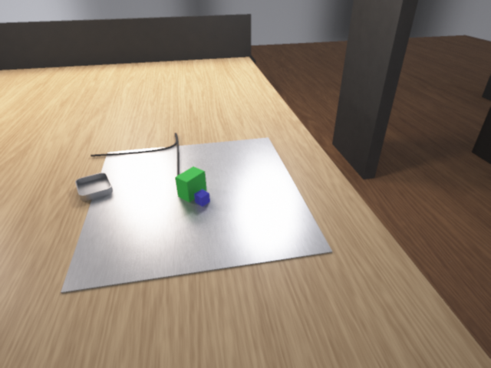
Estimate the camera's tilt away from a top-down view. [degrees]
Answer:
~56°
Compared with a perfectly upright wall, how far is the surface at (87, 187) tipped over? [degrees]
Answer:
~90°
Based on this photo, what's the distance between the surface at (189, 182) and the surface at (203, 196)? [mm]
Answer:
~38 mm
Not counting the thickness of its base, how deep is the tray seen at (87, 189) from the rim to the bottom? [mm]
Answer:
~12 mm
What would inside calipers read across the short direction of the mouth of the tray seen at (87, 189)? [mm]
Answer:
~59 mm
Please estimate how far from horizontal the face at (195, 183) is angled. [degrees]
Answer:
~90°
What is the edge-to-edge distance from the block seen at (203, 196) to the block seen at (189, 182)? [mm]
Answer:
~8 mm
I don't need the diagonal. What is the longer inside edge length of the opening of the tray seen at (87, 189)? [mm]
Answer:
~68 mm
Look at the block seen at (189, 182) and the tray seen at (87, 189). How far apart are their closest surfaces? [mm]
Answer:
~137 mm
